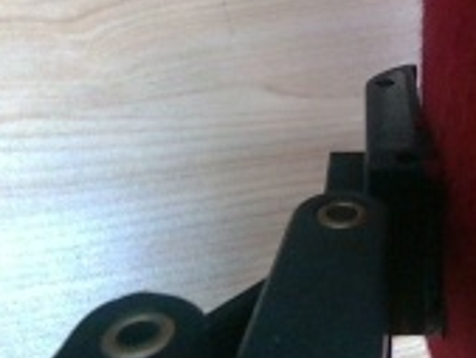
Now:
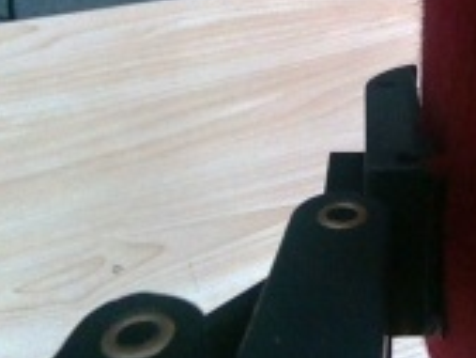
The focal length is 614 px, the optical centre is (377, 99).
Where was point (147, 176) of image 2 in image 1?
out of view
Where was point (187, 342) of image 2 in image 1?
on the gripper
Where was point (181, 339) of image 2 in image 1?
on the gripper
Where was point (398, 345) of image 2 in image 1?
out of view
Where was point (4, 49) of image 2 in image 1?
out of view
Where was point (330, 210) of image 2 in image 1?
on the gripper
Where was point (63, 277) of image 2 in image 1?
out of view
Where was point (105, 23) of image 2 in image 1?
out of view
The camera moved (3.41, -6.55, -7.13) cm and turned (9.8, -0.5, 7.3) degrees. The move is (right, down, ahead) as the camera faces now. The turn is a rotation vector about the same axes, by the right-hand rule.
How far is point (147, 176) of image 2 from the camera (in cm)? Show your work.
Same point in image 1: out of view, so can't triangulate
Depth: about 31.1 cm
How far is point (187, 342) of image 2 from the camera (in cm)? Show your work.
Same point in image 1: it moves with the camera, so can't triangulate
Depth: about 5.7 cm
